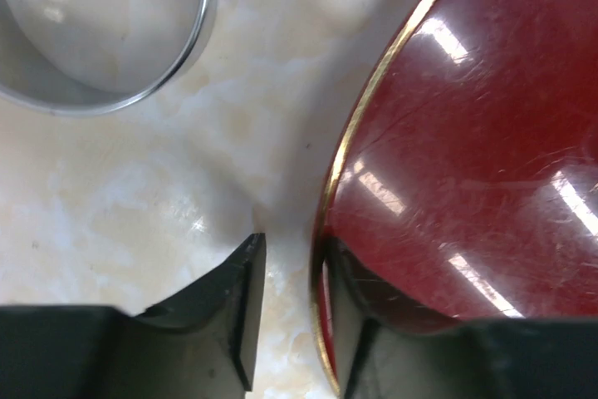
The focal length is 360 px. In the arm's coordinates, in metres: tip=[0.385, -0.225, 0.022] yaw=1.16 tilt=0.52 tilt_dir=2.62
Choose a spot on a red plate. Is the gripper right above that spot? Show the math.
Red plate: pixel (479, 205)
Spot straight below the gripper: (292, 242)
Error right in the picture ≈ 0.074 m
Error up in the picture ≈ 0.018 m
Picture right, in the arm's axes = (cos(yaw), sin(yaw)) = (cos(1.16), sin(1.16)) = (0.399, 0.917)
Picture up, in the arm's axes = (-sin(yaw), cos(yaw)) = (-0.917, 0.399)
Move = error right × picture right + error up × picture up = 0.074 × (0.399, 0.917) + 0.018 × (-0.917, 0.399) = (0.013, 0.075) m
Target = tip + move = (0.385, -0.225) + (0.013, 0.075) = (0.398, -0.150) m
Length of the move = √(0.013² + 0.075²) = 0.076 m
Lined up (within 0.02 m)? 0.076 ≥ 0.02, so no
